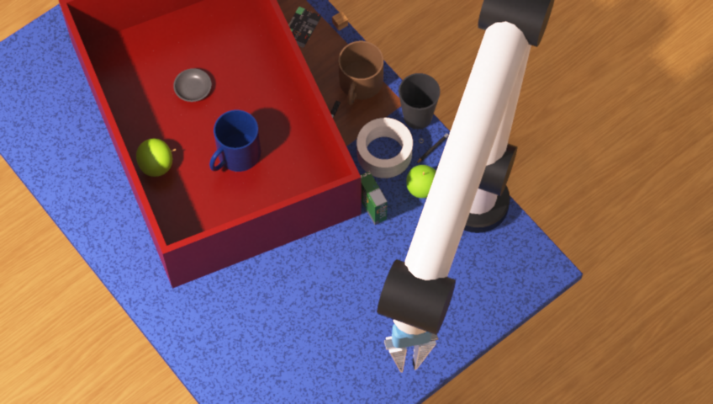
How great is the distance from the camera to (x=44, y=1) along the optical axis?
14.844 feet

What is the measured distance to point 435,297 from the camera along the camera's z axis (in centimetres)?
275.6

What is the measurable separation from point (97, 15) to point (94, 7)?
0.030 meters

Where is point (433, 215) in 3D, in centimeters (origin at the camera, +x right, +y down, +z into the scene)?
(12.9, 2.2, 278.5)

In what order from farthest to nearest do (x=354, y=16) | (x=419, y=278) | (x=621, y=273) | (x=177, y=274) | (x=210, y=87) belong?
(x=354, y=16), (x=621, y=273), (x=210, y=87), (x=177, y=274), (x=419, y=278)

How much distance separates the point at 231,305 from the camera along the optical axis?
3.217 metres

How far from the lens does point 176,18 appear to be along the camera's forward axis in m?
3.490

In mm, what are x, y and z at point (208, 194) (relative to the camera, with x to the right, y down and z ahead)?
(-296, -16, 3316)

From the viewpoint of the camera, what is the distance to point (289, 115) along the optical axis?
3.390 meters

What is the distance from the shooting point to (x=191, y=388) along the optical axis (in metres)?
3.147

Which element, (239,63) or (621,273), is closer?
(239,63)

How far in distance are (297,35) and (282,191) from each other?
36.2 cm

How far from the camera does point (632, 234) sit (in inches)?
166.09

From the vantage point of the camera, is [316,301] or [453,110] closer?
[316,301]

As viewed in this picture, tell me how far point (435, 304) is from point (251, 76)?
0.871 meters

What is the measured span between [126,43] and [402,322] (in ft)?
3.322

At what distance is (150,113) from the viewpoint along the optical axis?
3.395m

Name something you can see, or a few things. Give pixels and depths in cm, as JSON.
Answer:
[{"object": "cup", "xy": [419, 99], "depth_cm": 338.3}, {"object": "mug", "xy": [361, 71], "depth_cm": 343.2}]
